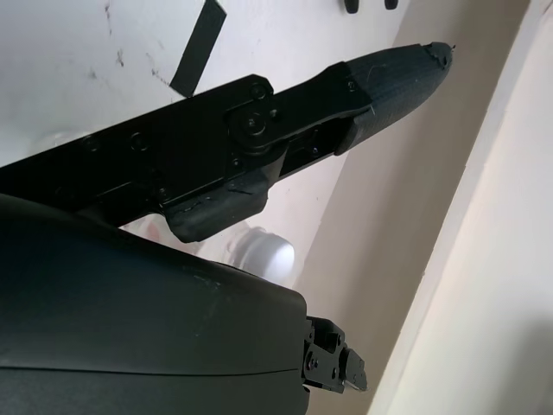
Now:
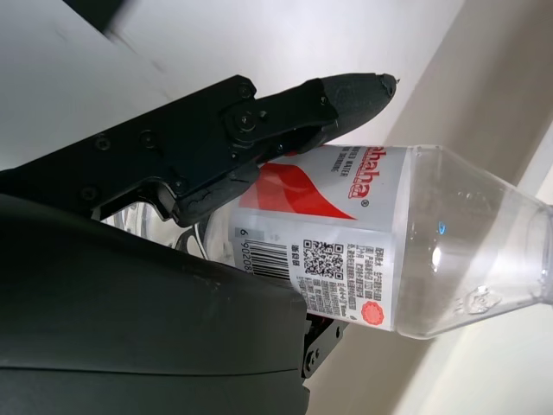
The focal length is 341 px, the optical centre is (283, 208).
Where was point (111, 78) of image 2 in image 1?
hidden
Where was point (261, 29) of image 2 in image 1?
[264, 67]
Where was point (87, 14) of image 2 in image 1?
[181, 89]
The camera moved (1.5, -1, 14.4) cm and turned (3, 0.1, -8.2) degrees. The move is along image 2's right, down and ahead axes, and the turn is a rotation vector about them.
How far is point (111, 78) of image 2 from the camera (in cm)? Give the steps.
Match in image 1: hidden, so can't triangulate
Depth ≈ 17.8 cm
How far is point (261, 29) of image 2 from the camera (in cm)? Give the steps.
Match in image 1: (264, 67)
Lens distortion: small
With the camera's turn undone = (264, 67) rotated by (-3, -0.1, 8.2) degrees = (282, 86)
Disparity in y = 86 - 29 = 57 px
Pixels from centre = 86 - 208 = -122 px
Depth = (focal length * move down - pixels from centre * move ahead) / disparity = (341 * (-1) - (-122) * 14.4) / 57 = (-341 - (-1756.8)) / 57 = 1415.8 / 57 = 24.8 cm
